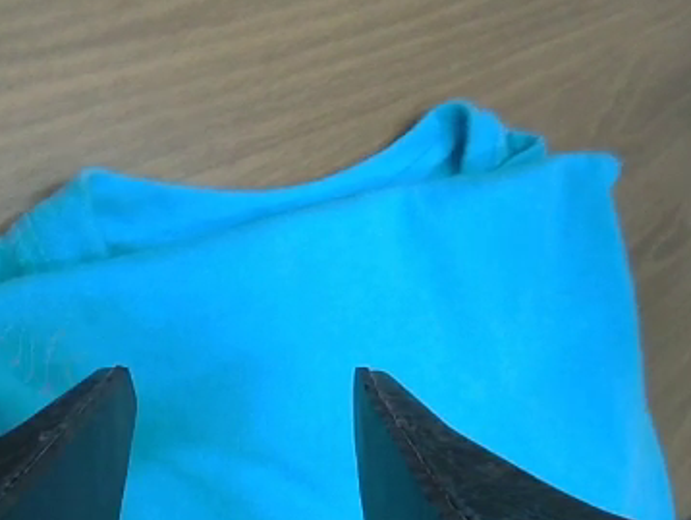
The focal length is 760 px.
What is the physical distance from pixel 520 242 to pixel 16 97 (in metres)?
0.18

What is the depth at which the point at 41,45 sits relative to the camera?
0.21 m

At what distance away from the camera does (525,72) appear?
35.3 cm

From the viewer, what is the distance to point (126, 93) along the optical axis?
22.2cm

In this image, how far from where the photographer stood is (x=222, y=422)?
0.20 meters

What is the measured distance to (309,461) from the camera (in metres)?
0.22

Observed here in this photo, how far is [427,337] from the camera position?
259 mm

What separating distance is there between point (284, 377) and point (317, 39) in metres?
0.13

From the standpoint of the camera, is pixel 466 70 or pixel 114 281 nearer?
pixel 114 281

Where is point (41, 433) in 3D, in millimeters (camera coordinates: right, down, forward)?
(-43, 25, 102)

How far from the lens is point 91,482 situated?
0.12m

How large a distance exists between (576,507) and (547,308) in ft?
0.70

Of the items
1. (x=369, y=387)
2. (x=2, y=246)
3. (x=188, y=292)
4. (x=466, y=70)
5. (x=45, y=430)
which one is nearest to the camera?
(x=45, y=430)

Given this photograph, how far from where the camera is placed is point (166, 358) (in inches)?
7.73

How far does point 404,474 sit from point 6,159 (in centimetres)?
14.5

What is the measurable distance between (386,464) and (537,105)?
269 millimetres

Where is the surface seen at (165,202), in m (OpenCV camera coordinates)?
(-0.053, -0.017, 0.217)

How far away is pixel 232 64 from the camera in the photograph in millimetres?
249

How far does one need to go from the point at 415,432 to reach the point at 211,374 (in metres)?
0.11

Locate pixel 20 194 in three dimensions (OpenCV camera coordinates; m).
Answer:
(-0.087, -0.018, 0.196)

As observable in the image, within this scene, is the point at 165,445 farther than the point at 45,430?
Yes

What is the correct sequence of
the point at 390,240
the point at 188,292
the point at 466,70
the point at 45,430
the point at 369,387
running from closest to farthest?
the point at 45,430, the point at 369,387, the point at 188,292, the point at 390,240, the point at 466,70
